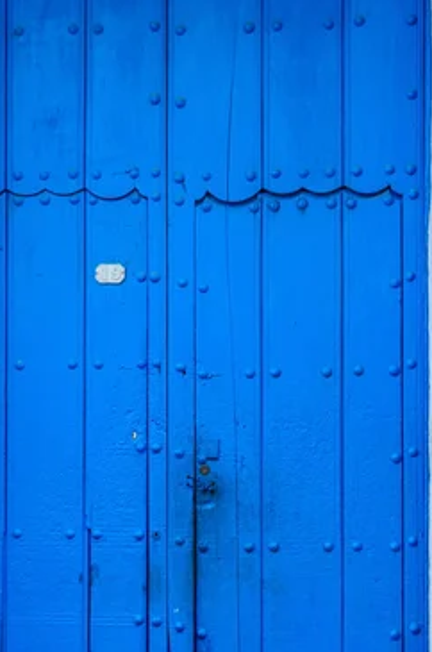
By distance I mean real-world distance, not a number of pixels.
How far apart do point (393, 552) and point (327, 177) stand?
1.03 metres

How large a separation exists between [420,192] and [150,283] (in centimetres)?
77

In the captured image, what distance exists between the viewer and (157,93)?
349cm

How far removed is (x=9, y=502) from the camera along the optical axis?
11.5 feet

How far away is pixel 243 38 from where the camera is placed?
348cm

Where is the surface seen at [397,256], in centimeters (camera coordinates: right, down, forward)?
(49, -19, 342)

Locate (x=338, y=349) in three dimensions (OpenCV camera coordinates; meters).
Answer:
(0.33, 0.06, 3.43)

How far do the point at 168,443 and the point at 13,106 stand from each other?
104 cm

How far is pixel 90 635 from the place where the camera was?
346 cm

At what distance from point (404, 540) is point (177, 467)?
0.64 metres

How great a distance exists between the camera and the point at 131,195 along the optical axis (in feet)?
11.5

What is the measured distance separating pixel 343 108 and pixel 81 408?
109 centimetres

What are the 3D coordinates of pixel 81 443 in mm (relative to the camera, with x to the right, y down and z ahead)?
(-373, 326, 3478)

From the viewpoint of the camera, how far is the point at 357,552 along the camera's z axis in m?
3.42

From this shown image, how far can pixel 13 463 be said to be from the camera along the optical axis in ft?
11.5

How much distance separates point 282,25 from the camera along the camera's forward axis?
11.4 feet

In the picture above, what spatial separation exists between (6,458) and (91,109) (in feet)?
3.27

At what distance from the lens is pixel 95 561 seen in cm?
347
